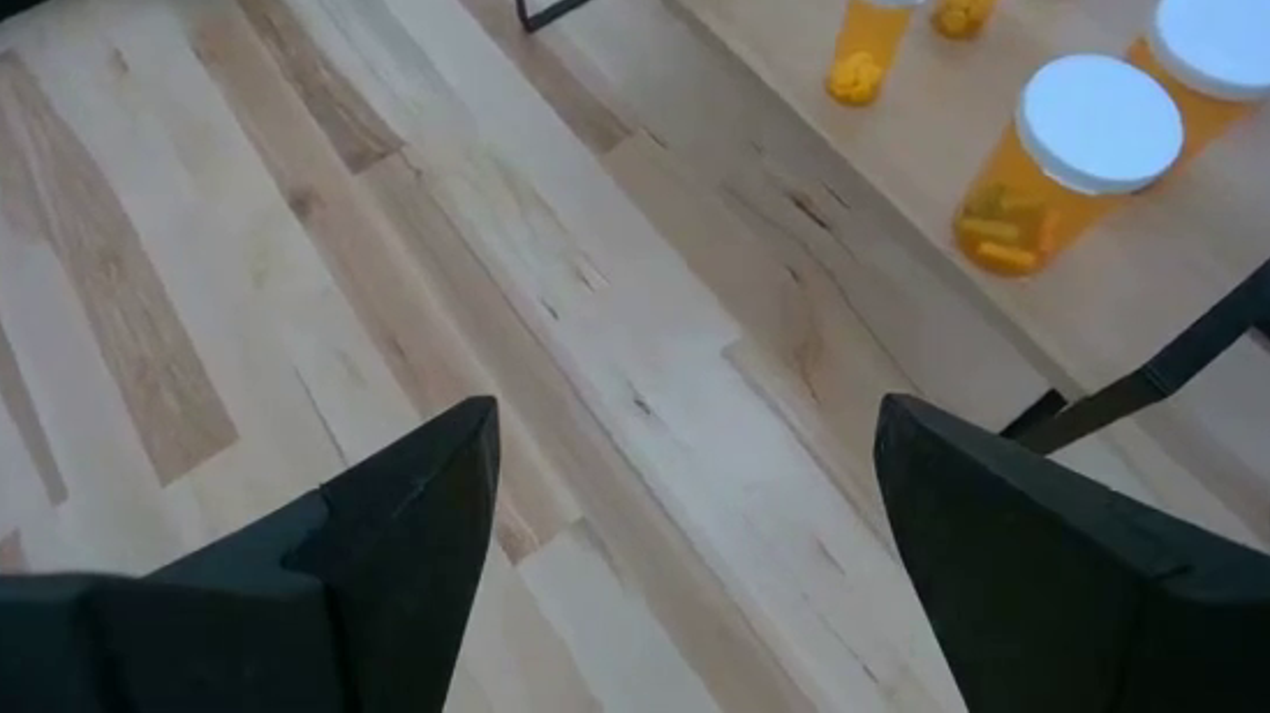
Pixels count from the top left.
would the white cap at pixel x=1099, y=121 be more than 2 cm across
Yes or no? yes
